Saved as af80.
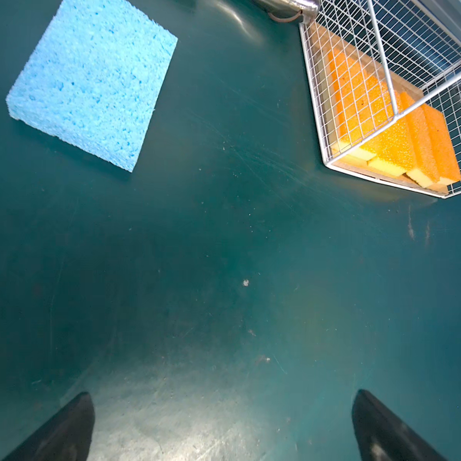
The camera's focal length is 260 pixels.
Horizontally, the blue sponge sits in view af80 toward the left.
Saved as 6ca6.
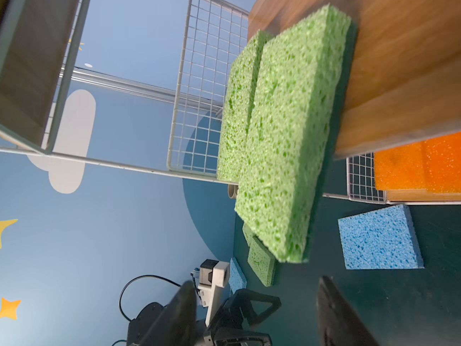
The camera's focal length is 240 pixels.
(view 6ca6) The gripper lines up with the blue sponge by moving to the right.
